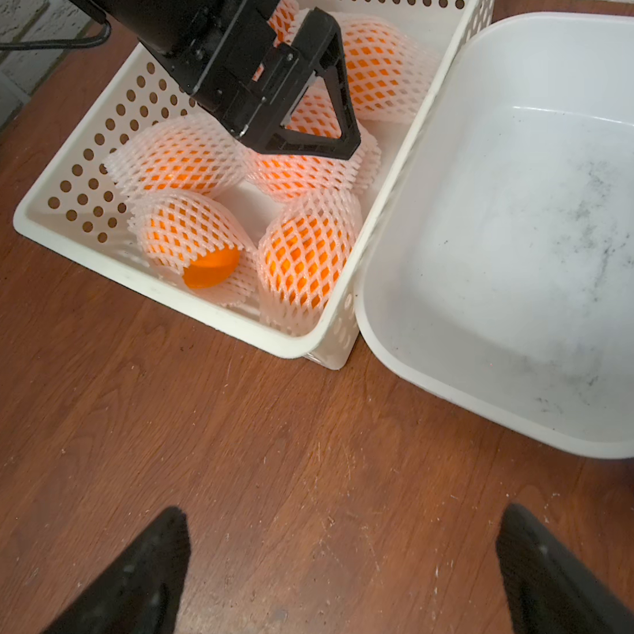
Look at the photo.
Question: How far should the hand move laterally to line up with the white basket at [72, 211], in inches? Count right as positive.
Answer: -8.6

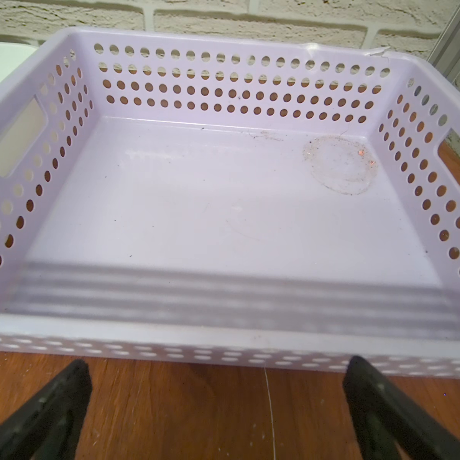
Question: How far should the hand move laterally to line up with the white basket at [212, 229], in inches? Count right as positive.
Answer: -0.3

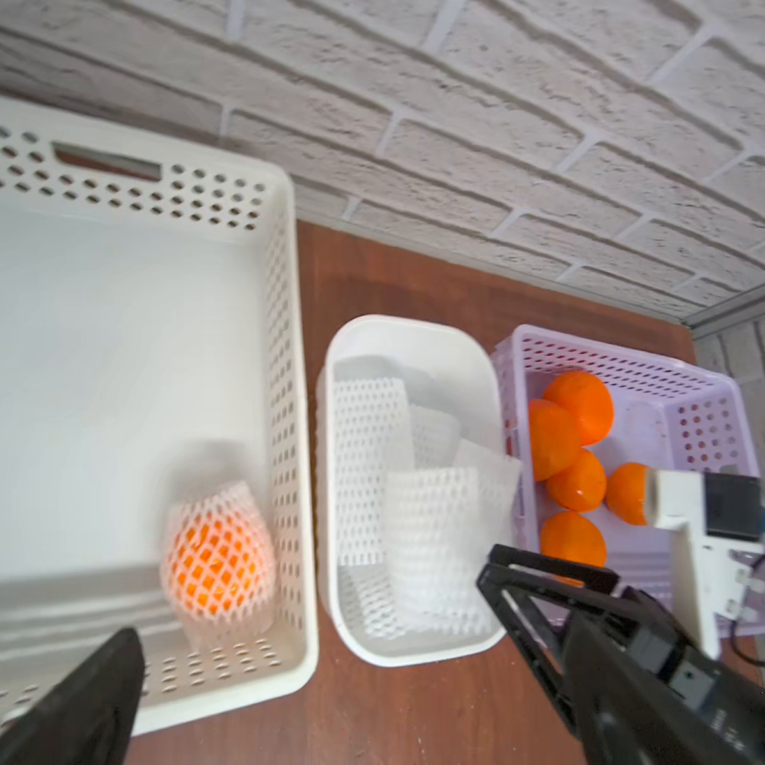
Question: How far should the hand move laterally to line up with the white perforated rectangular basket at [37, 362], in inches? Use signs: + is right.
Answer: -9.1

